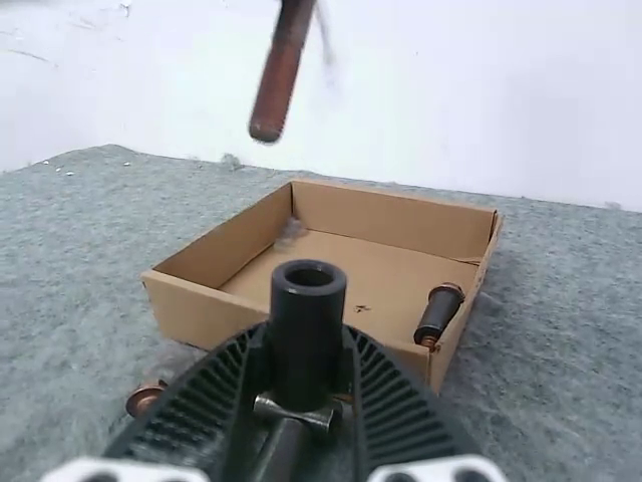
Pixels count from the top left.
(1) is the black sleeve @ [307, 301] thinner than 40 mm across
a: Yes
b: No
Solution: a: Yes
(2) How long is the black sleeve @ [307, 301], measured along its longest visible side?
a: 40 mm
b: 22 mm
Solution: a: 40 mm
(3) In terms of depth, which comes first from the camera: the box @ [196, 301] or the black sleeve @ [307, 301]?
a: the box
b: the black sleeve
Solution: b: the black sleeve
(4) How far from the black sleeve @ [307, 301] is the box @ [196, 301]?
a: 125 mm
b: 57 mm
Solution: a: 125 mm
